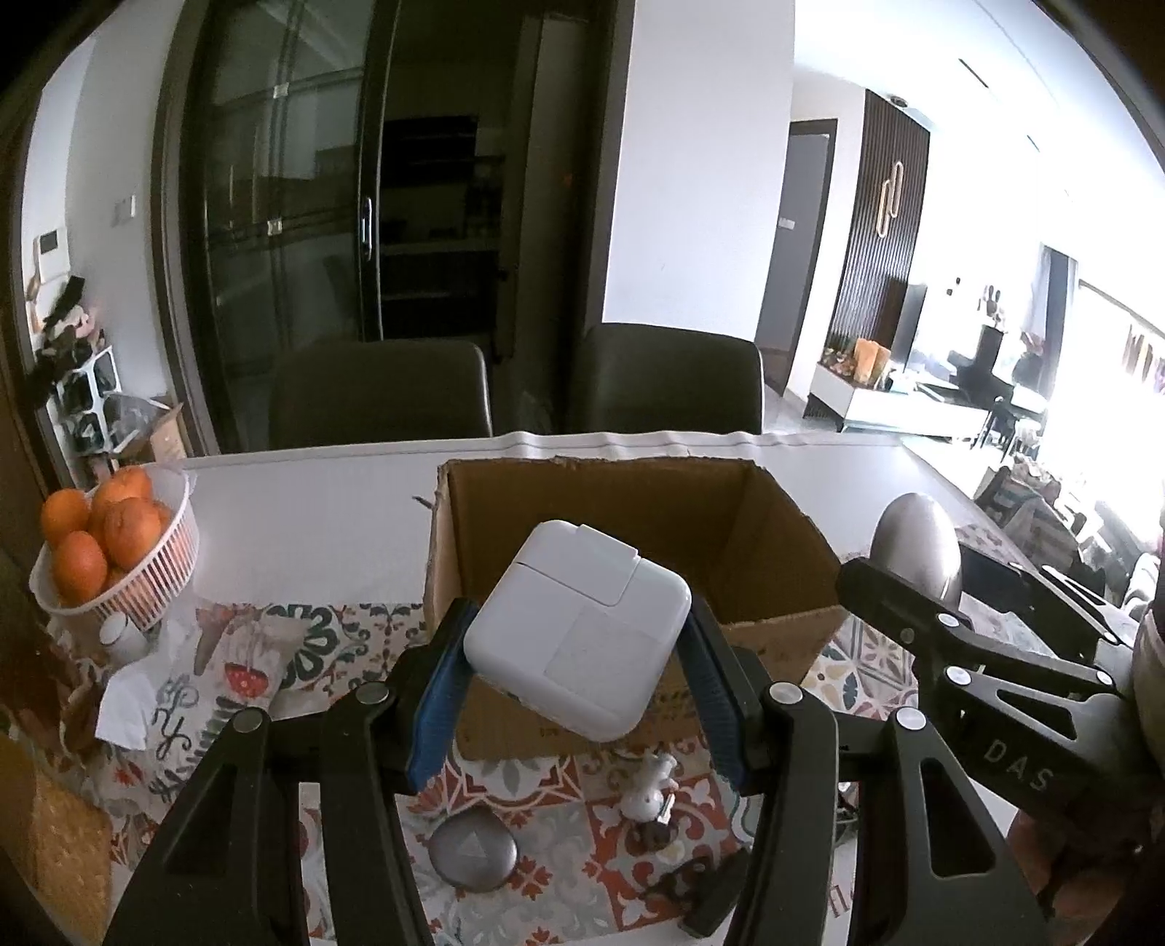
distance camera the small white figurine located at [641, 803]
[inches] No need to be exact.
9 in
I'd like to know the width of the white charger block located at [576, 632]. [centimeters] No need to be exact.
4 cm
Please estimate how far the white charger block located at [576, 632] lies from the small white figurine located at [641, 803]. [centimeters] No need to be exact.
21 cm
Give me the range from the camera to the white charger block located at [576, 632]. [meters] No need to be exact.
0.10 m
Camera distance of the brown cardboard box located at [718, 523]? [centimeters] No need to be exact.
35 cm
